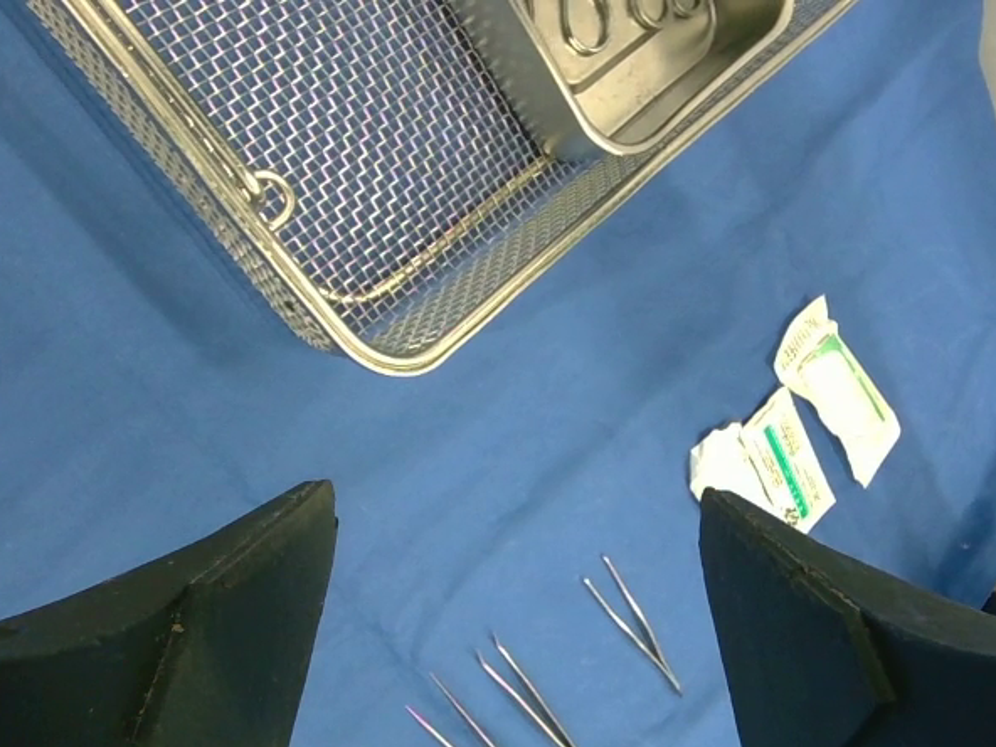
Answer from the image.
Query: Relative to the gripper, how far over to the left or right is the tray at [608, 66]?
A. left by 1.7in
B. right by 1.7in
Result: B
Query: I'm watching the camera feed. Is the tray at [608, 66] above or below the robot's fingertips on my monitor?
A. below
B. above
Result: B
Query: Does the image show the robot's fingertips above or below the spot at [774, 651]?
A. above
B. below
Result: A
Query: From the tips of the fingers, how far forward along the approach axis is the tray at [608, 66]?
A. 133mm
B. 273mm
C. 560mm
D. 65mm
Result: B
